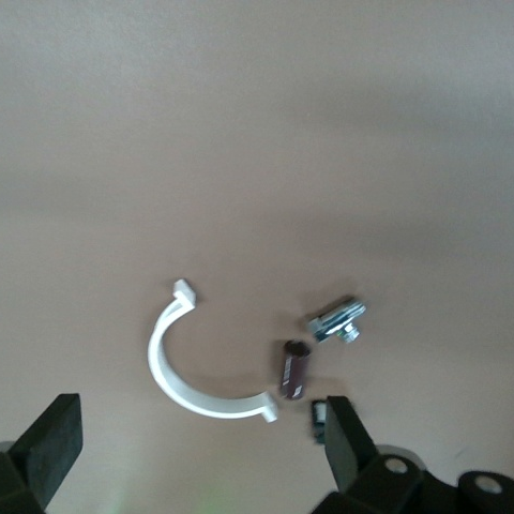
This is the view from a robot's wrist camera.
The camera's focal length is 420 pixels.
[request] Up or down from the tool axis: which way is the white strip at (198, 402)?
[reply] Down
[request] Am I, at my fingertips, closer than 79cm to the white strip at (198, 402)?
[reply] Yep
